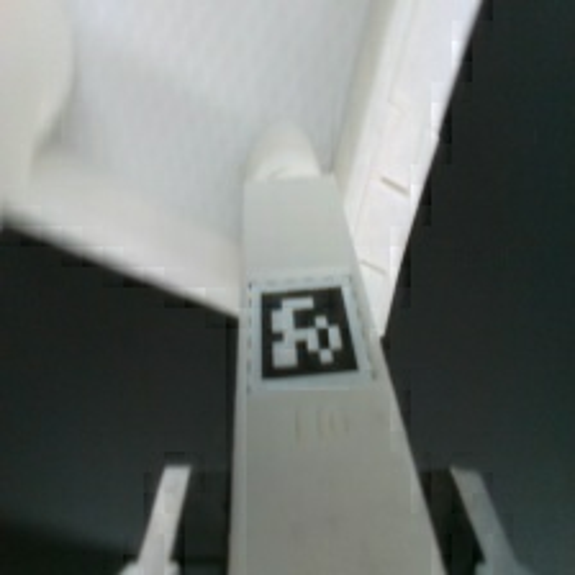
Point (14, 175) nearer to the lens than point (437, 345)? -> yes
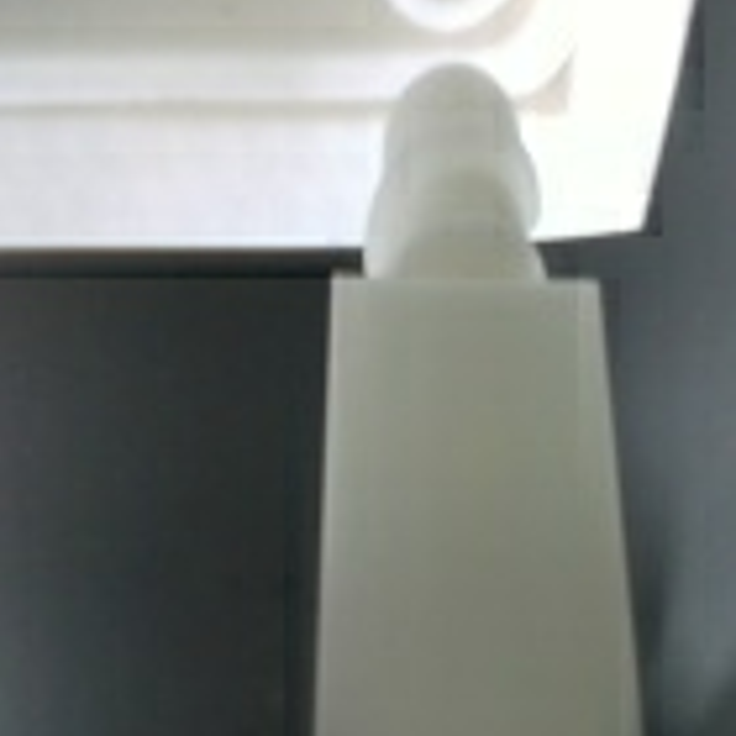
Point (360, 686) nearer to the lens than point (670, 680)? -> yes
